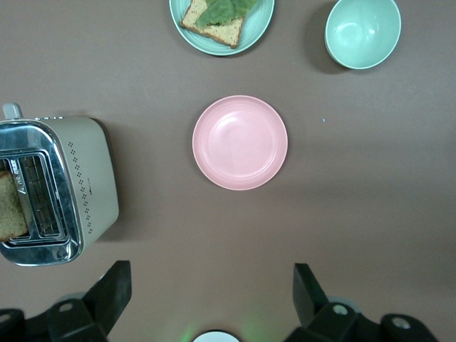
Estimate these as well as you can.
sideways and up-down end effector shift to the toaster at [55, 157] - left by 0.26 m, up by 0.07 m
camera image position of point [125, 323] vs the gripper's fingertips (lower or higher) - lower
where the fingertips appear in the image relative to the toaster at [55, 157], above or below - below
